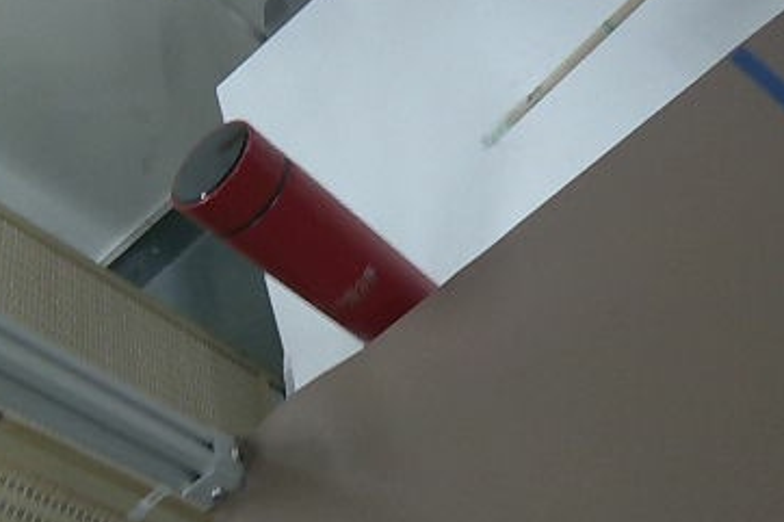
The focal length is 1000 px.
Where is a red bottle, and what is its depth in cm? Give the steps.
Pixel: (297, 237)
Endpoints: (193, 150), (396, 319)
Size in pixels = √((396 − 193)² + (319 − 150)²) = 264 px
True size ≈ 15.6 cm
Depth = focal length × true size / size in pixels = 1000 × 15.6 / 264 = 59.1 cm
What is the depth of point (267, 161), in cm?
55.3
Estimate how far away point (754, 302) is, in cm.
47.6
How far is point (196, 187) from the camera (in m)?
0.551
